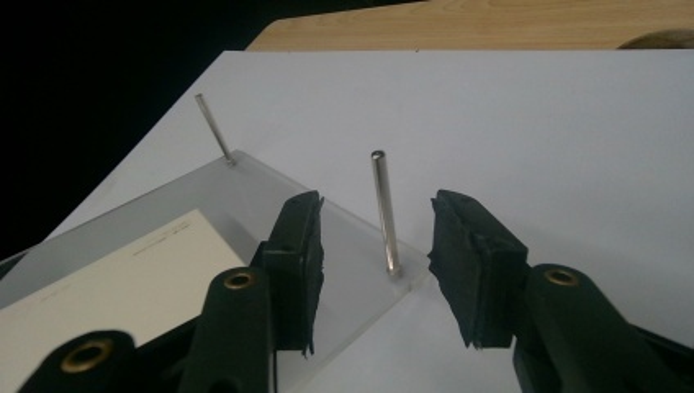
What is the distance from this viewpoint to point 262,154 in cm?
32.6

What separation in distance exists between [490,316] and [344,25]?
44.1 cm

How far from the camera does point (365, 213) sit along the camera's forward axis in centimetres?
22.2

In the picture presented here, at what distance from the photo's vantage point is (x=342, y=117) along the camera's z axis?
0.968ft

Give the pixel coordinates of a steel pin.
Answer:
[385, 213]

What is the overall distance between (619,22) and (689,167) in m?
0.139

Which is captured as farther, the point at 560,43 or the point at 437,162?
the point at 560,43

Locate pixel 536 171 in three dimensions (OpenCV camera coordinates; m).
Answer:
(0.097, -0.013, 0.182)

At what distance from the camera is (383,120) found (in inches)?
10.45

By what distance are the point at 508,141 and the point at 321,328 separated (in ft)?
0.475

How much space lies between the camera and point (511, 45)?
0.899 feet

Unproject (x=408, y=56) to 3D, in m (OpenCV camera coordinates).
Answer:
(0.052, -0.117, 0.298)

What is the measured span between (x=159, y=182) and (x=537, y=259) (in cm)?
38.9

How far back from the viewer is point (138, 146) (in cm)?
51.4

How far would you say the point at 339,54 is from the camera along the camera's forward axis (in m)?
0.362

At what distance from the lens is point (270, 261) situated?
0.073 metres

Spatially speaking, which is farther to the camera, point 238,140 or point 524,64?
point 238,140

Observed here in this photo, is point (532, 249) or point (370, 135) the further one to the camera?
point (370, 135)
